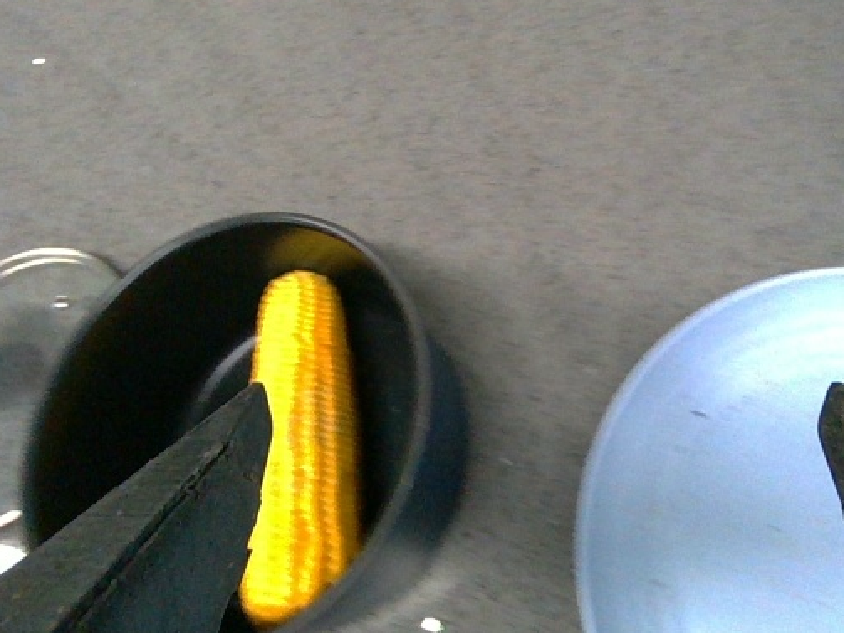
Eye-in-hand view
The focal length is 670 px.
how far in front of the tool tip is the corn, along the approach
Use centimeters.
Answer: 8.4 cm.
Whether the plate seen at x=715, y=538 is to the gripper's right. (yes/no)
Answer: Yes.
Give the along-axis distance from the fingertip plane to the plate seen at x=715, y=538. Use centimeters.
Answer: 9.4 cm.
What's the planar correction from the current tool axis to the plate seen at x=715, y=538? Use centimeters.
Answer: Right: 8.6 cm / down: 15.9 cm.
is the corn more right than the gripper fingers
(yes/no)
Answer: No.
